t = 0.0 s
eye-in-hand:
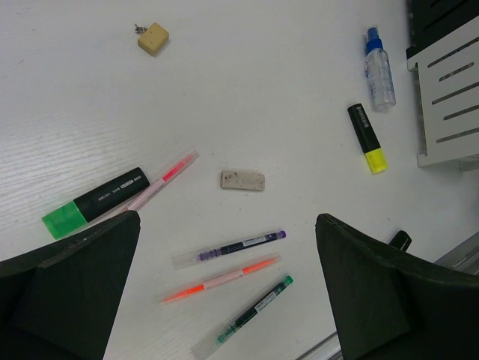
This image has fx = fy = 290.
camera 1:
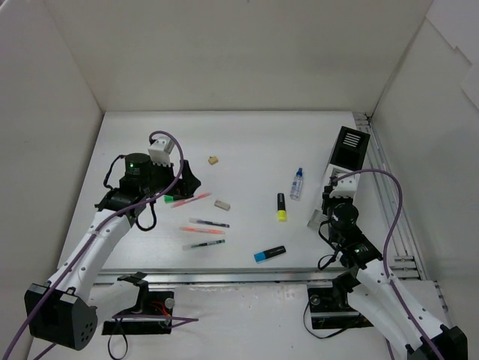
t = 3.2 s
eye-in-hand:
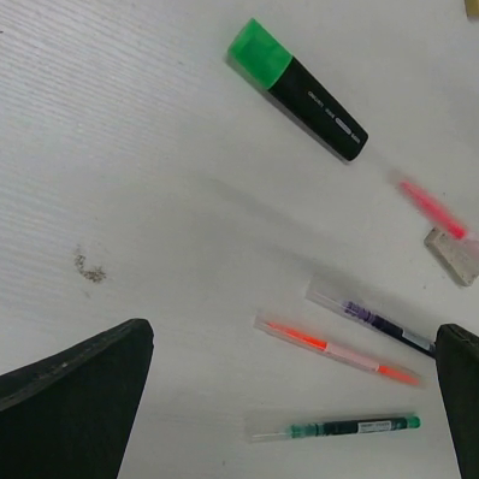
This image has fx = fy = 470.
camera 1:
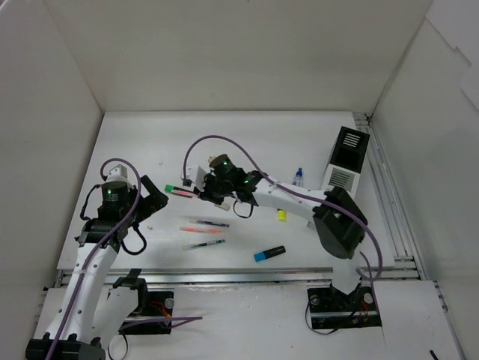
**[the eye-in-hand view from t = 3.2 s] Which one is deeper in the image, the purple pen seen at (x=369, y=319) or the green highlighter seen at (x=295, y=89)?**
the purple pen

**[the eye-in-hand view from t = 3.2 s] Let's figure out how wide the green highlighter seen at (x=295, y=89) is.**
approximately 25 mm

